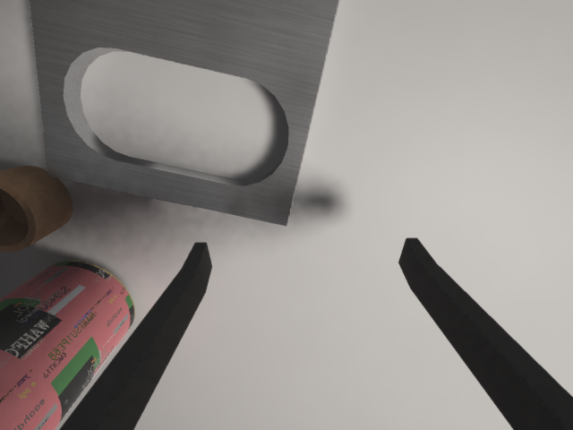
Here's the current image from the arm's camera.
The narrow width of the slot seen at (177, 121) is 0.052m.
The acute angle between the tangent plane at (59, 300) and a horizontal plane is 90 deg.
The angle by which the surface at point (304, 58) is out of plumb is 90 deg.
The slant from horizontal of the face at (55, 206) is 88 deg.
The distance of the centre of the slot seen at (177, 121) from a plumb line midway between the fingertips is 0.084m.
